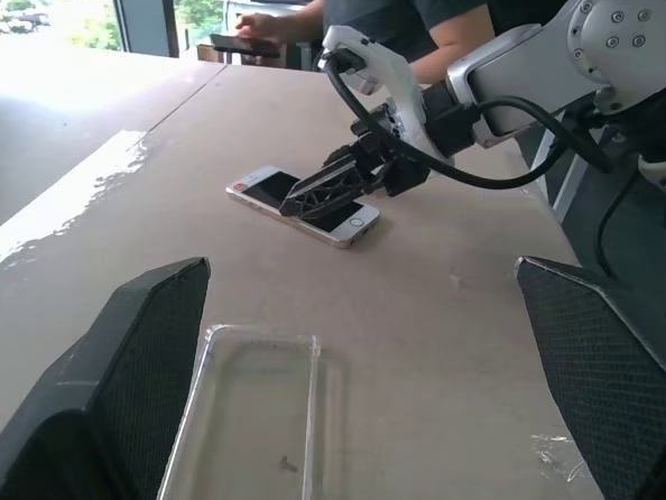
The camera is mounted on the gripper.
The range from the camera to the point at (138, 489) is 6.4 cm.
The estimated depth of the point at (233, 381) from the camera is 20.7 cm.
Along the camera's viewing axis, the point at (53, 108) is 46.3 cm out.
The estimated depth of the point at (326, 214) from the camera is 32.1 cm.
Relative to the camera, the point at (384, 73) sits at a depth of 26.2 cm.
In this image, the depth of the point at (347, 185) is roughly 30.8 cm.
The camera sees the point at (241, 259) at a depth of 28.0 cm.
